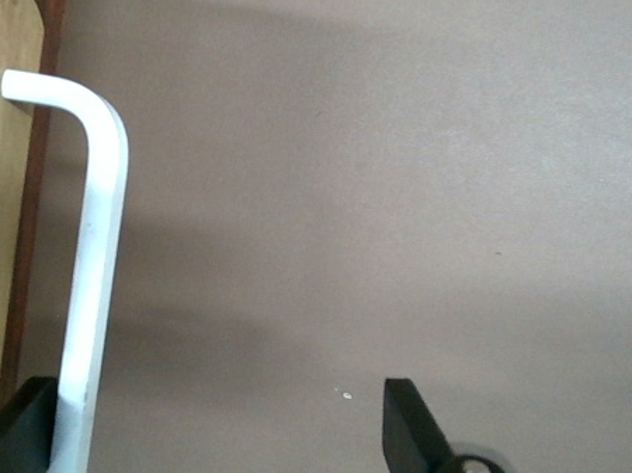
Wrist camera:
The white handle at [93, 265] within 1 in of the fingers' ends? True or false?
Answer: False.
